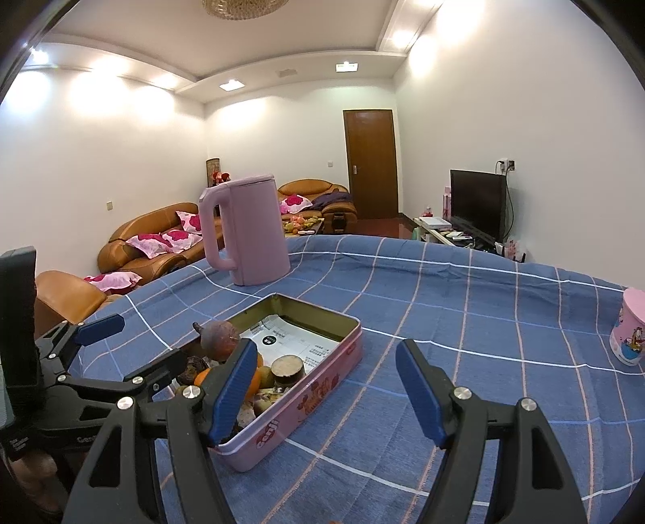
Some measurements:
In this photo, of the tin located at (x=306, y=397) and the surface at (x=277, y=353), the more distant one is the surface at (x=277, y=353).
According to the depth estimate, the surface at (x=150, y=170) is 2.5 m from the camera.
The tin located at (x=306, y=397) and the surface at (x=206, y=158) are 4.9 m apart.
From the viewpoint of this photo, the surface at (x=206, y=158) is 3.9 m away.
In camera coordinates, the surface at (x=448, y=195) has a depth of 2.0 m.
